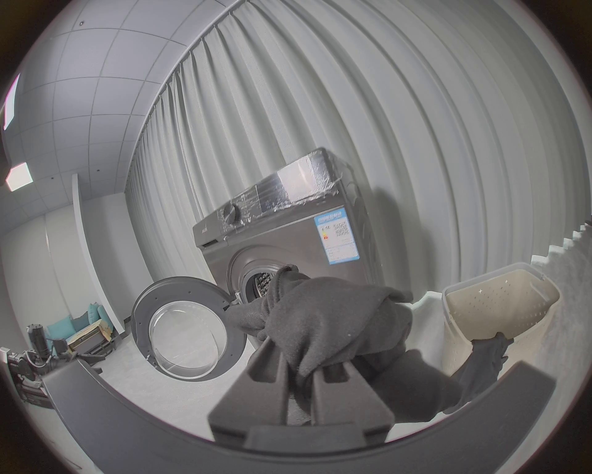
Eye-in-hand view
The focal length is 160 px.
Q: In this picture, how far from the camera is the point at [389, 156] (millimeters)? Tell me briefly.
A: Its depth is about 641 millimeters.
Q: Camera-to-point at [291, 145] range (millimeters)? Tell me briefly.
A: 810 millimeters.
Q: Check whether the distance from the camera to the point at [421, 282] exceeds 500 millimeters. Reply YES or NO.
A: YES
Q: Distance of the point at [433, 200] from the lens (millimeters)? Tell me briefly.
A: I'd say 619 millimeters.
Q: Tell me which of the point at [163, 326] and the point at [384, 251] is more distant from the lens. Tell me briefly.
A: The point at [384, 251].
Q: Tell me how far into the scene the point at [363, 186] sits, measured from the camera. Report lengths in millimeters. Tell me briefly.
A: It's 737 millimeters away.
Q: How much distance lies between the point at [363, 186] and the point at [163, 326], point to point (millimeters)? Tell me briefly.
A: The distance is about 1038 millimeters.
